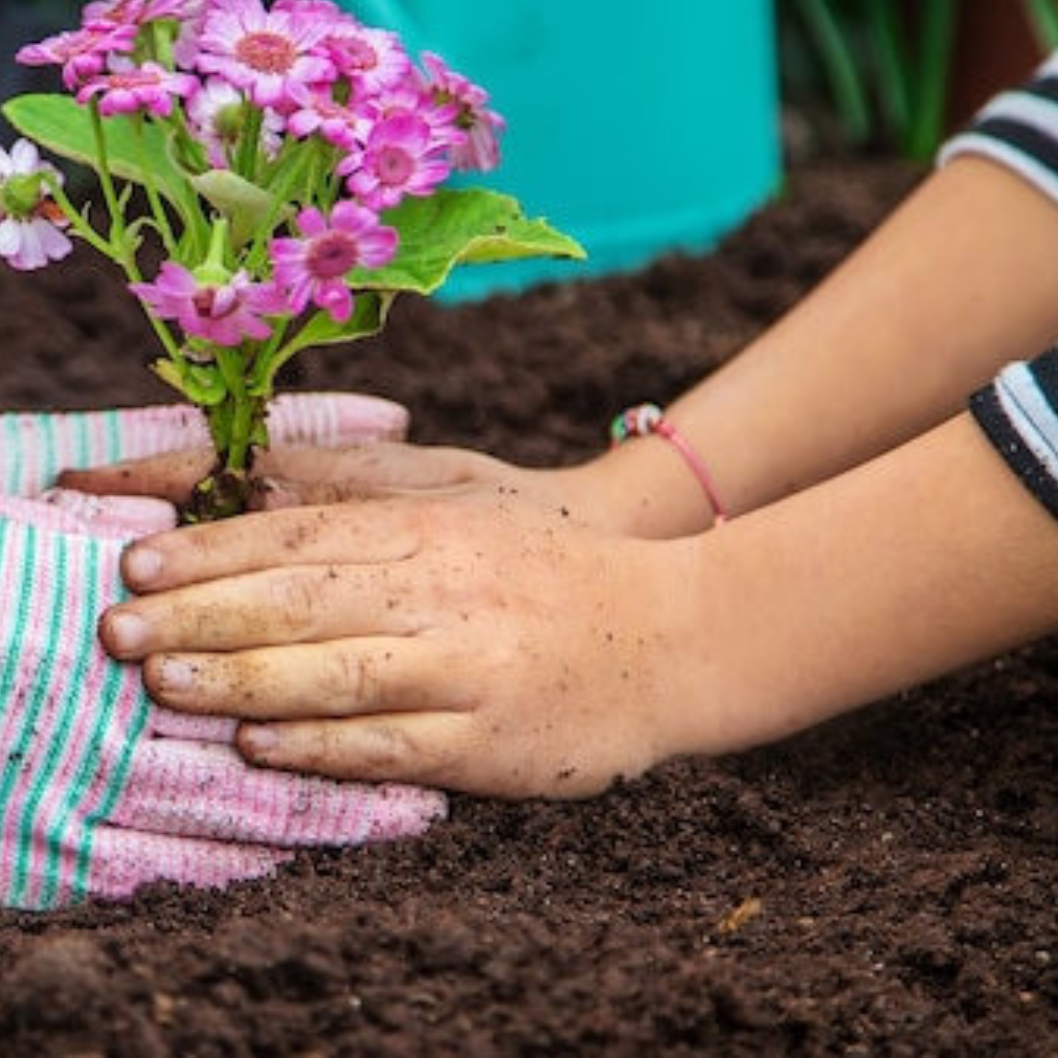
Q1. I need the width of the young plant at (243, 177).
A1. approximately 4.8 inches

Q2. Distance of the beaded bracelet at (670, 434) relative to the young plant at (243, 177)?
A2. approximately 6.1 inches

